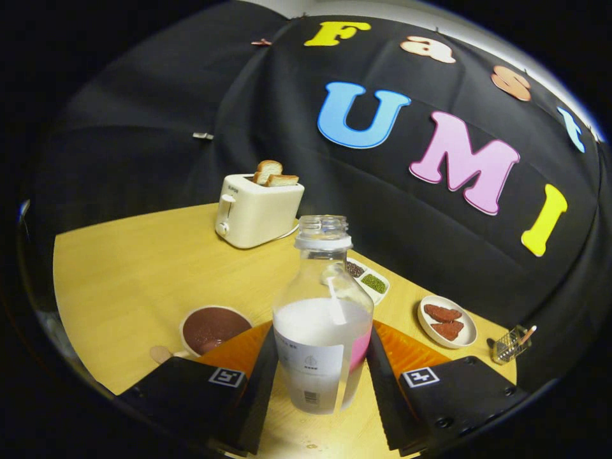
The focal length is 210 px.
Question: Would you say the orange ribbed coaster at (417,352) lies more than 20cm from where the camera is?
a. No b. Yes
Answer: a

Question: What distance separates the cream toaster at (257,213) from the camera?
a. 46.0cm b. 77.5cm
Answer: a

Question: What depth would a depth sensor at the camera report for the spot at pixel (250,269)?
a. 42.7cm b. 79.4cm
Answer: a

